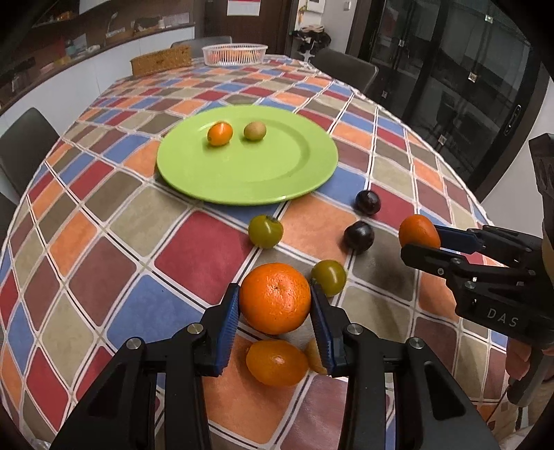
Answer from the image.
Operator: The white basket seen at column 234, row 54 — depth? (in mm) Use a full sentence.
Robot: The range from the camera to the white basket seen at column 234, row 54 is 564 mm.
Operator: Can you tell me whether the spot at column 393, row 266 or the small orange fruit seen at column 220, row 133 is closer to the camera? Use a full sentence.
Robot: Measured from the camera, the closer of the spot at column 393, row 266 and the small orange fruit seen at column 220, row 133 is the spot at column 393, row 266.
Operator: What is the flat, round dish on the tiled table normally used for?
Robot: It is normally used for holding or serving food.
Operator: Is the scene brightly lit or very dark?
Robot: Brightly lit
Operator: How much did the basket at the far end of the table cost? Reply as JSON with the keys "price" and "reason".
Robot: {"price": null, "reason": "The photo can't show what the basket cost."}
